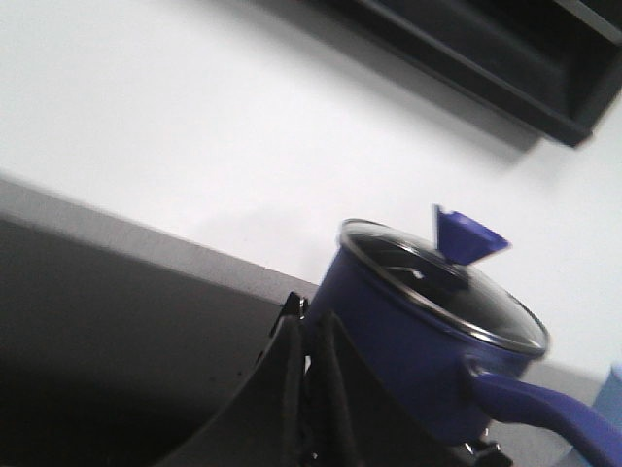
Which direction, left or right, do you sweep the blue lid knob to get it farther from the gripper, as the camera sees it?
right
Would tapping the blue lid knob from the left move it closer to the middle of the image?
no
